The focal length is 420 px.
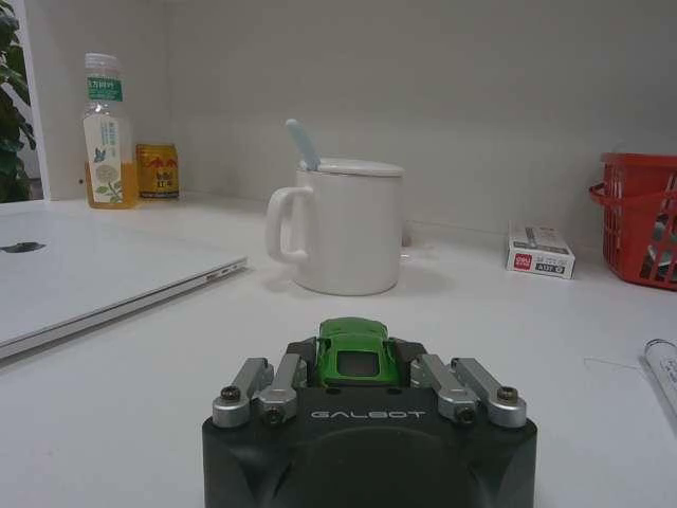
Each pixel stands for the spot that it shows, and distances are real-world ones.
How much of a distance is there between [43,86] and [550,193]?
0.708m

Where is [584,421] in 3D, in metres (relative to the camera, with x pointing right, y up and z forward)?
(0.109, -0.071, 0.178)

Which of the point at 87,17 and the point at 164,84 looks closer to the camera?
the point at 87,17

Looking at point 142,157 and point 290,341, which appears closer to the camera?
point 290,341

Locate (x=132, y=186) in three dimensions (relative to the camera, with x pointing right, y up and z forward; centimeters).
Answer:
(-29.1, 10.2, 59.6)

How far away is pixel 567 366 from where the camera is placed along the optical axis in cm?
22.7

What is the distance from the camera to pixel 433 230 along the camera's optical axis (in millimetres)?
567

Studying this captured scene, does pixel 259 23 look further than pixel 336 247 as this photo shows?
Yes

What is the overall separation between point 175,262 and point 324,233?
0.126 metres

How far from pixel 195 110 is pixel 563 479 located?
2.553 ft

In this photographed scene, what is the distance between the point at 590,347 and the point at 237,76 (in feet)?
2.162

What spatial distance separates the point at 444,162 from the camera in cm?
58.2

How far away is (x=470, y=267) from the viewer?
0.409 m

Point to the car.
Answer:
(357, 343)

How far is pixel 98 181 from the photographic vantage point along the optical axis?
0.567 m

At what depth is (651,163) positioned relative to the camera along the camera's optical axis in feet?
1.117

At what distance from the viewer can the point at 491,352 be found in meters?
0.236

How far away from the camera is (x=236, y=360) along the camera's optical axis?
0.209m
